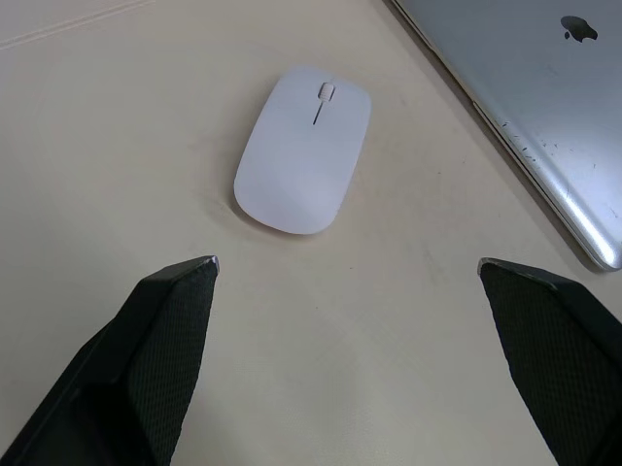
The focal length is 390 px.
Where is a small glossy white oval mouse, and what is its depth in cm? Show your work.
Location: (303, 148)
Opposite edges: (251, 131), (353, 171)
Size in pixels = sqrt((353 - 251)^2 + (171 - 131)^2) = 110 px
Physical size: about 5.5 cm
Distance from the camera = focal length * physical size / size in pixels = 390 * 5.5 / 110 = 19.5 cm
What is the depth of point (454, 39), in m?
0.257
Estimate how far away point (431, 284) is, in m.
0.183
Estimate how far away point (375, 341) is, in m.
0.167
